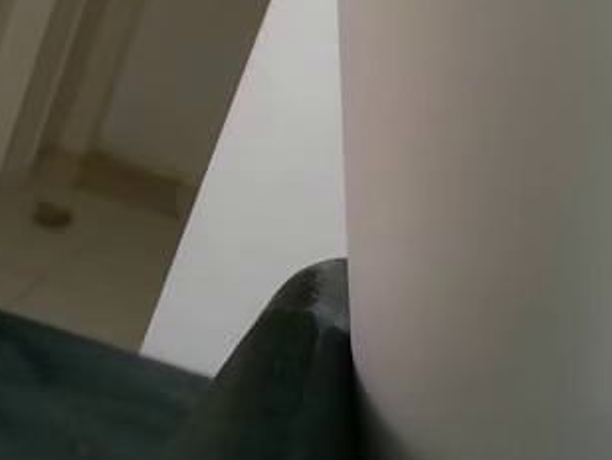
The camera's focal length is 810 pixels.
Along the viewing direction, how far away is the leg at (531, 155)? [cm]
5.3 cm
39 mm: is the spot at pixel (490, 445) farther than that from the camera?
yes
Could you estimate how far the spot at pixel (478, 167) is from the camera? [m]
0.055 m
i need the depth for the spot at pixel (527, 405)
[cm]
5.9 cm
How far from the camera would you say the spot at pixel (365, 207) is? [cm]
6.3 cm
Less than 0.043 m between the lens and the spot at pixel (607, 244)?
no
